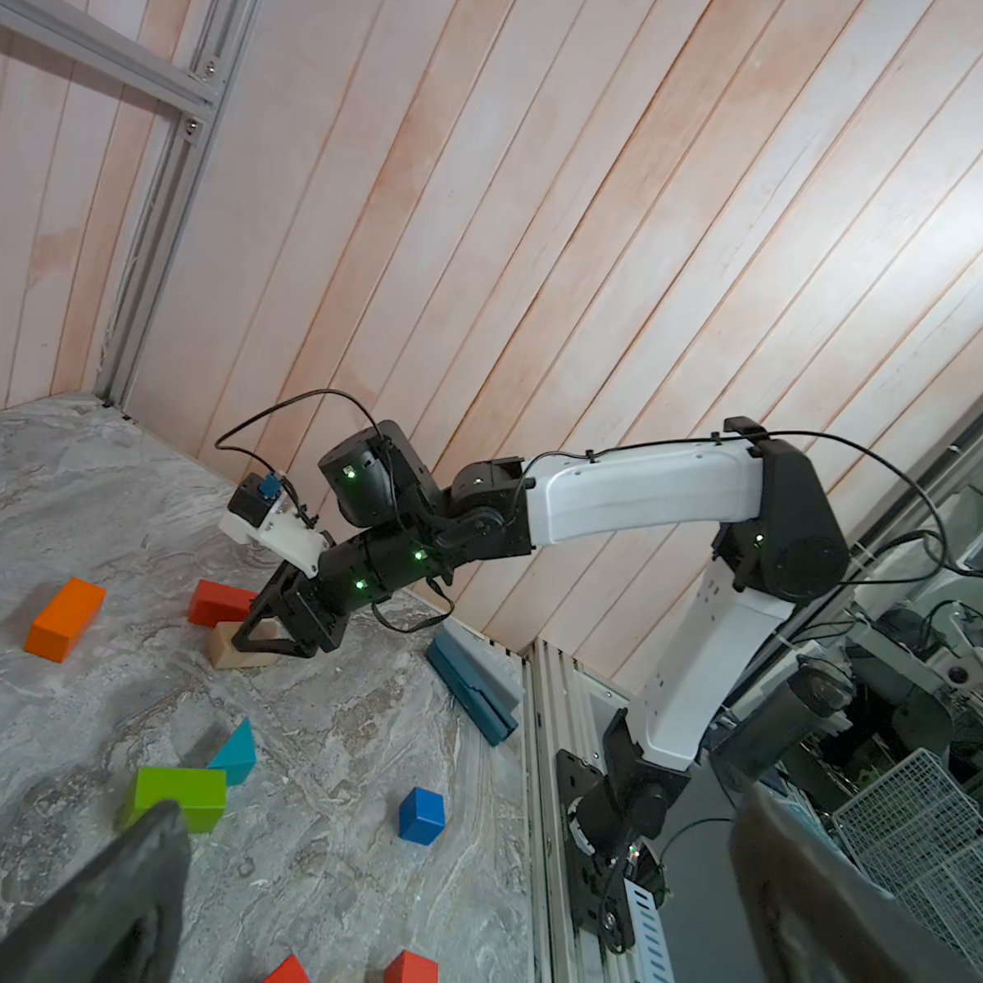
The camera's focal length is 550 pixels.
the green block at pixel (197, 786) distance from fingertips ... 37.5 centimetres
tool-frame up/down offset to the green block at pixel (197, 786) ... 25.7 centimetres down
